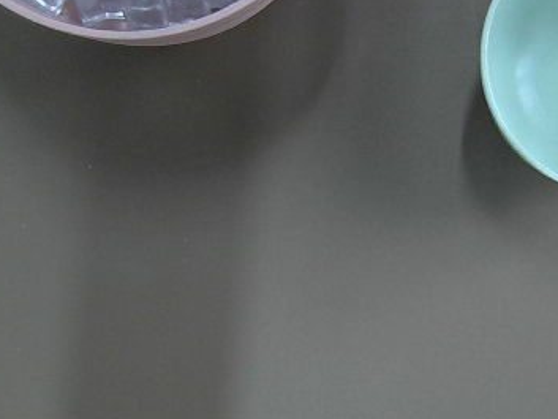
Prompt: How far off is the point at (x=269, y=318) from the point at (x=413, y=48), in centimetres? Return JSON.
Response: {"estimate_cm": 17.1}

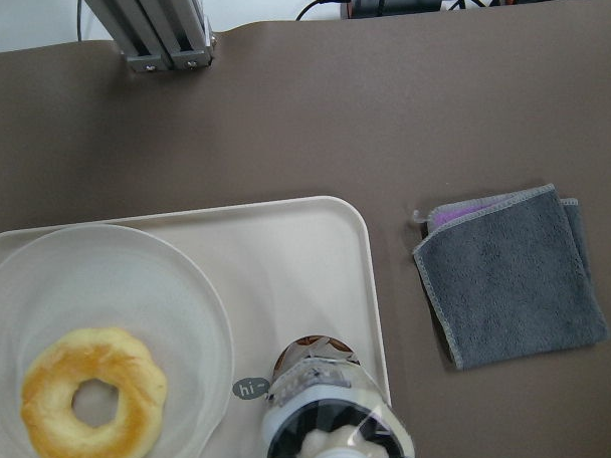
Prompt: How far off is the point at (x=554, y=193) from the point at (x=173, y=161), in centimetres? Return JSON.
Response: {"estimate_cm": 30.6}

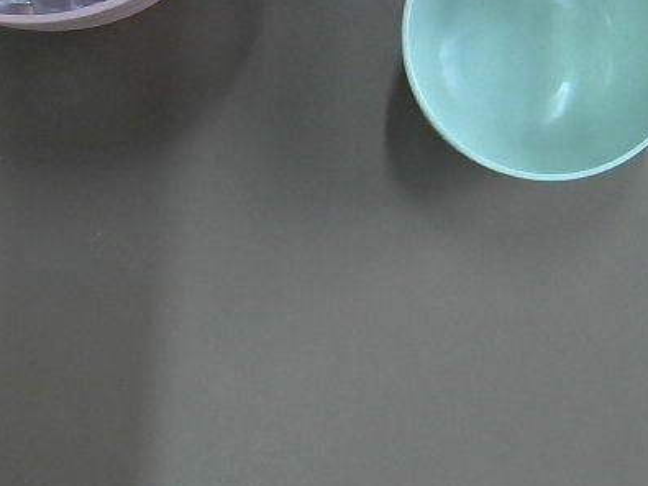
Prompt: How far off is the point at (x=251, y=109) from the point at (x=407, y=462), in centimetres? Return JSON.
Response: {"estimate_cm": 20.6}

